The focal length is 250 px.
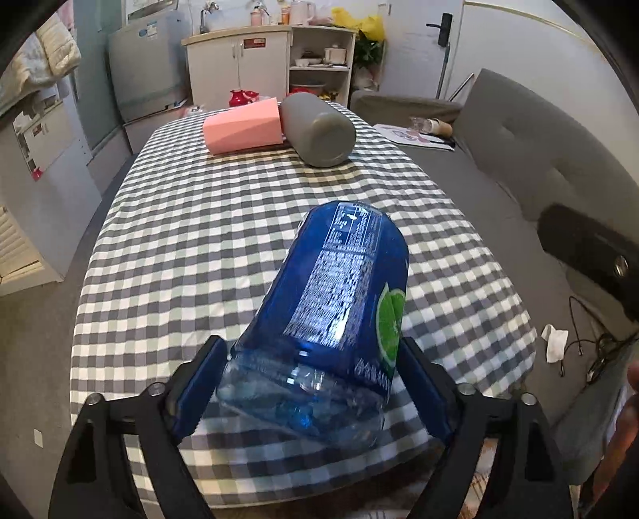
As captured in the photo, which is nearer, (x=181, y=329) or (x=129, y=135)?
(x=181, y=329)

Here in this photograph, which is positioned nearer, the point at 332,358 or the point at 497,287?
the point at 332,358

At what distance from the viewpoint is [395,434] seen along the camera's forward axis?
112mm

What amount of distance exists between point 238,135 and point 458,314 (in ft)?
0.967

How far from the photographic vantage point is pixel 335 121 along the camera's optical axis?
219mm

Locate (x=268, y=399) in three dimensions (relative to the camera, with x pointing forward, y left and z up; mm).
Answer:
(75, 14, -43)

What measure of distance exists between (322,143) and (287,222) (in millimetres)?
102

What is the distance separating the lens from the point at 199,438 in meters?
0.105

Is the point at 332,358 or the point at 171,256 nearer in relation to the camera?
the point at 332,358

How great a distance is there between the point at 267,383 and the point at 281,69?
6.314ft

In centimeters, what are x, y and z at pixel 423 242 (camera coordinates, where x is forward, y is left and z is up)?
(20.0, -10.0, 2.7)

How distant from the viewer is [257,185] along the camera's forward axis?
0.237 m

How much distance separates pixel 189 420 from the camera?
6.3 centimetres

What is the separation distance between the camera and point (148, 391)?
0.063 metres

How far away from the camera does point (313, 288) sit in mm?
91

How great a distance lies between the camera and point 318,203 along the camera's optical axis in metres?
0.224

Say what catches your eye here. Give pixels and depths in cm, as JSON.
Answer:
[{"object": "tilted blue cup", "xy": [328, 304], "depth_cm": 8.7}]

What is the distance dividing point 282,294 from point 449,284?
0.484 ft
